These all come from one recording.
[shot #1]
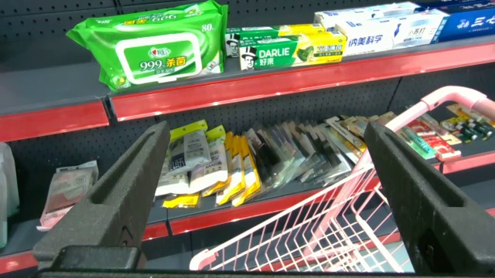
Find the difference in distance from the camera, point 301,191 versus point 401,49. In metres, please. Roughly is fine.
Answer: 0.26 m
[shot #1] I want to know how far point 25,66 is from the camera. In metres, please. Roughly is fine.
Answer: 0.48 m
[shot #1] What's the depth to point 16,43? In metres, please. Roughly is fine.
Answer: 0.56 m
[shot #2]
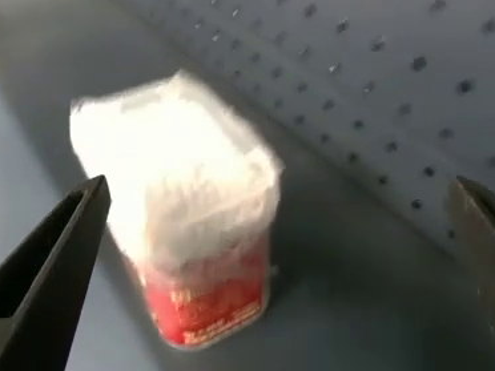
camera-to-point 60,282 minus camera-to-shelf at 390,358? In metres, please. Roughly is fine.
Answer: -0.10 m
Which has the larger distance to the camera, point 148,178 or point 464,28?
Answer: point 464,28
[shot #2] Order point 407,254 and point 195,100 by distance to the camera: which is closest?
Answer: point 195,100
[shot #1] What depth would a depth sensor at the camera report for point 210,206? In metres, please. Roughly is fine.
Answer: 0.72 m
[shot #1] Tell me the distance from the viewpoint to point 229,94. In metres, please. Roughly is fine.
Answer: 0.42 m
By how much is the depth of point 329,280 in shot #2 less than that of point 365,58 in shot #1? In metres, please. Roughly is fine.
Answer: 0.24 m
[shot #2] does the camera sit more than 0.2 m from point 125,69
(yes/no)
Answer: yes
